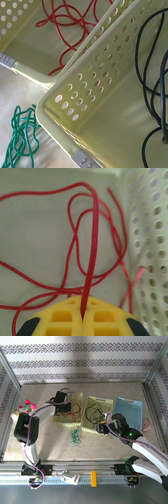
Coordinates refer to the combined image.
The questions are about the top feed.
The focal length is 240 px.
Say which is more distant from the camera: the point at (56, 34) or the point at (80, 142). Tell me briefly. Answer: Looks like the point at (56, 34).
what is distance between the point at (105, 60) and the point at (87, 131)
Tell me briefly. Answer: Close to 87 millimeters.
In this photo, does the point at (78, 72) lie less than 200 millimeters from the point the shot was taken from? Reply YES or NO. Answer: NO
Estimate the distance between the camera and the point at (116, 49). Answer in a sentence. Answer: It's roughly 266 millimeters from the lens.
